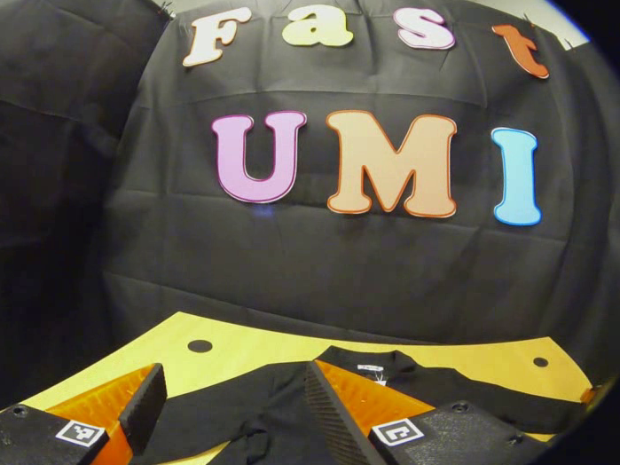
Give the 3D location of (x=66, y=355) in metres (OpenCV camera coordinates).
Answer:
(-0.745, 0.469, 0.563)

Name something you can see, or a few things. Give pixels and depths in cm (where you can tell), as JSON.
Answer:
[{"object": "collar", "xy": [373, 366], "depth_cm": 49.2}, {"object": "black shirt", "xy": [275, 460]}, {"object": "wooden table", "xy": [247, 350], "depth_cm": 51.7}]

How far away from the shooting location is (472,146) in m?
0.625

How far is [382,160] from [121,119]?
863 millimetres

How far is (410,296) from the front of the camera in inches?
27.72

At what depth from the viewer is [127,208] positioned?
2.640ft

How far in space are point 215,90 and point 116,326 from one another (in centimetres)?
107.4

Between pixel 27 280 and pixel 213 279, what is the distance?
562 mm

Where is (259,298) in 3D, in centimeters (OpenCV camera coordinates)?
(-14.3, 22.2, 79.8)

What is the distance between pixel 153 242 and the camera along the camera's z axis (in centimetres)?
83.7

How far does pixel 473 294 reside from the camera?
0.651 meters

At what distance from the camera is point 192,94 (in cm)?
79.6

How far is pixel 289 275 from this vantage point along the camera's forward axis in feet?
2.531

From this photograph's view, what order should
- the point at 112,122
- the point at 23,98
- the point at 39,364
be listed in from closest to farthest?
the point at 23,98
the point at 39,364
the point at 112,122

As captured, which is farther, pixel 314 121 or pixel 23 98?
pixel 314 121

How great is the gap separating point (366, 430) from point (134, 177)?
99.6cm

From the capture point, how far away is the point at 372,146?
0.686m

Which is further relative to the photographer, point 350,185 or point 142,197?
point 142,197
